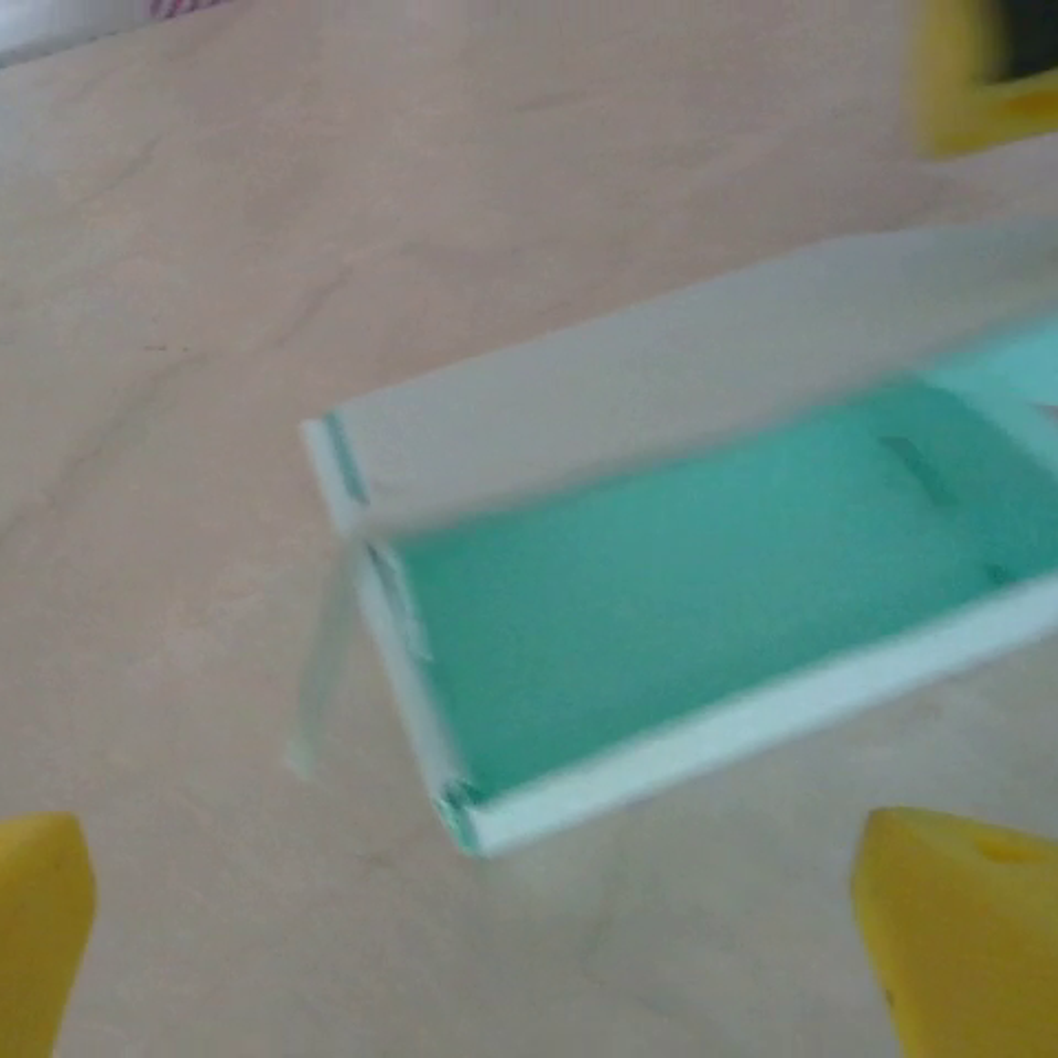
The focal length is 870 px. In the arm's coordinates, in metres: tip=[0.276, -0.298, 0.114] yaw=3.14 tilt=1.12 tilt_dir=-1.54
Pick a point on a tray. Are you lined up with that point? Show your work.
Tray: pixel (697, 596)
Spot straight below the gripper: (506, 1012)
Error right in the image: about 0.052 m
Error up in the image: about 0.091 m
Image right, in the arm's axes = (cos(yaw), sin(yaw)) = (cos(3.14), sin(3.14)) = (-1.000, 0.002)
Image up, in the arm's axes = (-sin(yaw), cos(yaw)) = (-0.002, -1.000)
Move = error right * image right + error up * image up = 0.052 * (-1.000, 0.002) + 0.091 * (-0.002, -1.000) = (-0.052, -0.091) m
Goal = tip + move = (0.276, -0.298) + (-0.052, -0.091) = (0.224, -0.389) m
Length of the move = sqrt((-0.052)^2 + (-0.091)^2) = 0.105 m
Lined up (within 0.02 m)? 0.105 >= 0.02, so no
